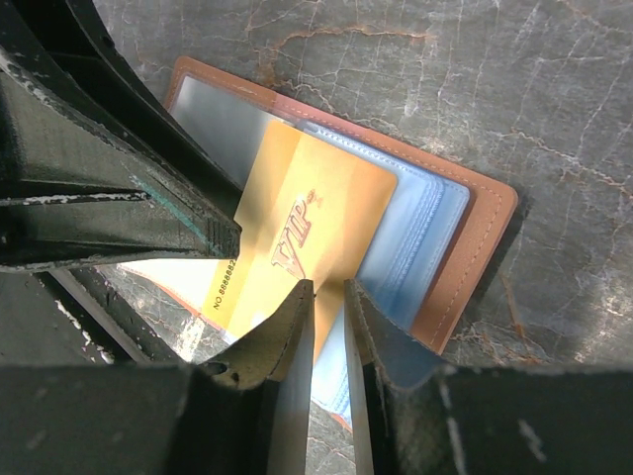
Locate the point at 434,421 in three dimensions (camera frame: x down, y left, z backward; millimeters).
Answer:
(16, -10, -36)

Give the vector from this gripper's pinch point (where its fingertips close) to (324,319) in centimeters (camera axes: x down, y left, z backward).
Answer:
(1.2, 0.2, -0.5)

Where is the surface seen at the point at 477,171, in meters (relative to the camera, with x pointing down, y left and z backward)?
(-0.021, -0.053, -0.137)

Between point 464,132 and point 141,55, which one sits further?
point 141,55

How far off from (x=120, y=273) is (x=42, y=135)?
0.112 metres

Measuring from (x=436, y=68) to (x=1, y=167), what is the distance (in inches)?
5.66

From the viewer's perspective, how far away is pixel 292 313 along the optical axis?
0.108m

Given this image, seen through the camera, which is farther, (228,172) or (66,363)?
(66,363)

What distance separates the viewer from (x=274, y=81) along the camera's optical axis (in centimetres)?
17.6

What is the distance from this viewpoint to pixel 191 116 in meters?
0.194

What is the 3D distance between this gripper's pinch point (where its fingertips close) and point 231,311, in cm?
4.7

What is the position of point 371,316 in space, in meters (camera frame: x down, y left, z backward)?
(0.019, -0.014, -0.105)

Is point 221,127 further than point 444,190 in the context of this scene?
Yes

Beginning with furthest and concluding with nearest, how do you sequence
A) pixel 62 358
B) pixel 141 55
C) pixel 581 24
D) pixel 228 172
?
pixel 62 358, pixel 141 55, pixel 228 172, pixel 581 24

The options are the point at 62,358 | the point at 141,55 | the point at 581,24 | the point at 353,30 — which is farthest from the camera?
the point at 62,358

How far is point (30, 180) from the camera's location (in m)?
0.138

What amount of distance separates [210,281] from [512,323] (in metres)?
0.120

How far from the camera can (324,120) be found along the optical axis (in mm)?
162

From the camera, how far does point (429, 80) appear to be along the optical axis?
0.144 meters

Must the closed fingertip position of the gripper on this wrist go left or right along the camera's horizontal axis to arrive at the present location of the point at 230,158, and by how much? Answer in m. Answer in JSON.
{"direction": "left", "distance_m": 0.041}

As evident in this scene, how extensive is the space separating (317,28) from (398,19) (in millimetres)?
33

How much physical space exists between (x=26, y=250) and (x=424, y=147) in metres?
0.139

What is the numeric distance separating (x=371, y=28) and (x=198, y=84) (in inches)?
3.26

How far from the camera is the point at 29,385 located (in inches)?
1.31

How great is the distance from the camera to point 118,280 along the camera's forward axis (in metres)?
0.230

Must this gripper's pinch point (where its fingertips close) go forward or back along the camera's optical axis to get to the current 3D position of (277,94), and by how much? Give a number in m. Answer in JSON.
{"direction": "forward", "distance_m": 0.021}

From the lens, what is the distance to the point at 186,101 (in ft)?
0.645
